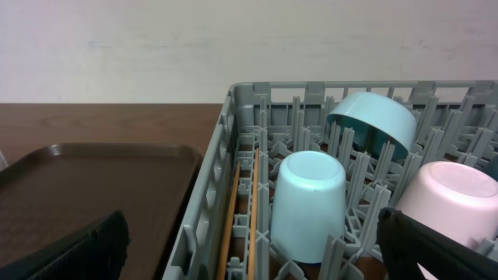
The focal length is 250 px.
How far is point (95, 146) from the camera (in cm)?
45.3
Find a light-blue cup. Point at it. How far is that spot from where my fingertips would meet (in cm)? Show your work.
Where the fingertips would meet: pixel (246, 231), depth ~ 9.5 cm
Light-blue cup: pixel (381, 120), depth ~ 29.9 cm
Forward = object depth - fingertip depth = 29.9 - 9.5 = 20.4 cm
Right of the fingertips ~ 16.1 cm
Down from the fingertips ~ -5.6 cm
Total distance = sqrt(forward**2 + right**2 + down**2) = sqrt(20.4**2 + 16.1**2 + (-5.6)**2) = 26.6 cm
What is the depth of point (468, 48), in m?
0.52
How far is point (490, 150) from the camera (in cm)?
37.5
